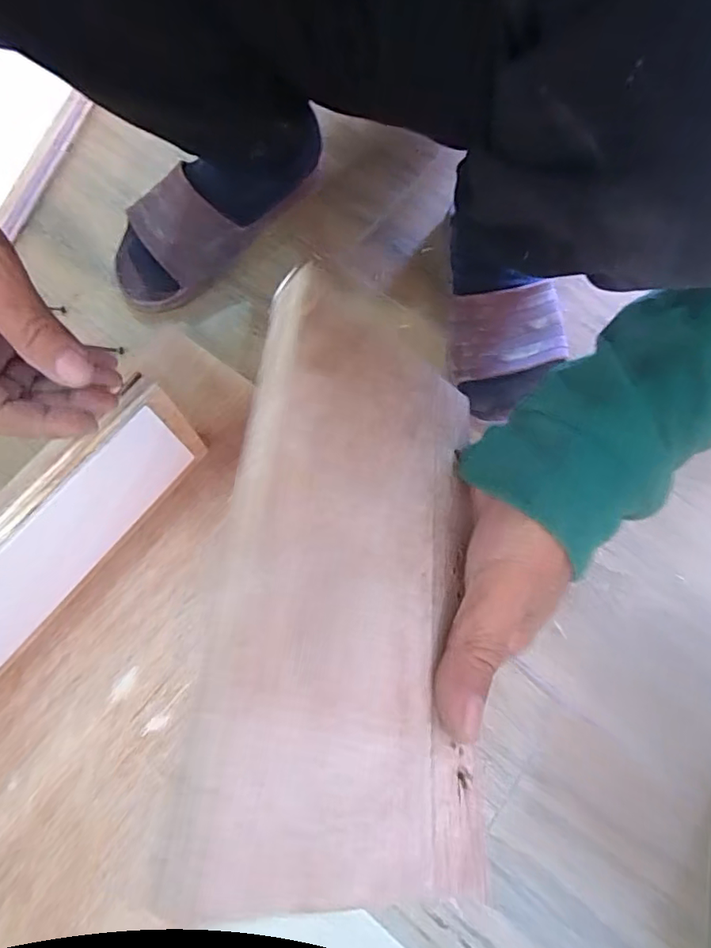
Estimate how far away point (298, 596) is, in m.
0.199
